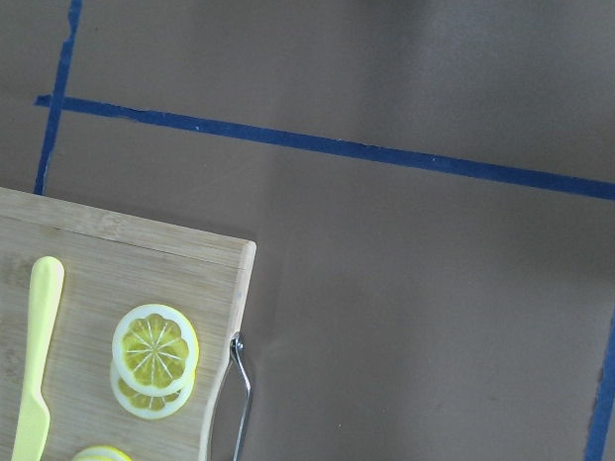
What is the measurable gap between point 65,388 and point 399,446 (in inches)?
8.97

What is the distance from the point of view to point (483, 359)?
28.6cm

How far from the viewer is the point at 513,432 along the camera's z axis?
28.2 centimetres

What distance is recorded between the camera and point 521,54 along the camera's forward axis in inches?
11.24

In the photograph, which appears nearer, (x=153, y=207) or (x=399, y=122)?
(x=399, y=122)

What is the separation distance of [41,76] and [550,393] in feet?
1.362

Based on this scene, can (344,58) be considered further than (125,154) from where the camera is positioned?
No

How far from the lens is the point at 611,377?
27.3cm

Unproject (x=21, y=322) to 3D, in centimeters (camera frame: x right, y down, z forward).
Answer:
(-20.1, 6.5, 32.2)

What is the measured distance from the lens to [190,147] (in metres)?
0.322

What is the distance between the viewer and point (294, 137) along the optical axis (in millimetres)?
309

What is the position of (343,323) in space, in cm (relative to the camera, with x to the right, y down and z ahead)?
(2.3, 6.2, 30.2)

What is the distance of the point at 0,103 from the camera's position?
350 mm

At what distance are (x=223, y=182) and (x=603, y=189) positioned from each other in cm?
24.1

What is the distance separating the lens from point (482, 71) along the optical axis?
28.9 cm

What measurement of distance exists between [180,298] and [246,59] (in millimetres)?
168

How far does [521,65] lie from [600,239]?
118 mm

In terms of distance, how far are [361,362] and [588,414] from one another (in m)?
0.139

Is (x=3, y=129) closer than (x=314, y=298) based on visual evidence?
No

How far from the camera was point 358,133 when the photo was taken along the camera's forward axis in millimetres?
302

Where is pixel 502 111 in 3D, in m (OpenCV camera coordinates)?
(0.122, -0.075, 0.287)
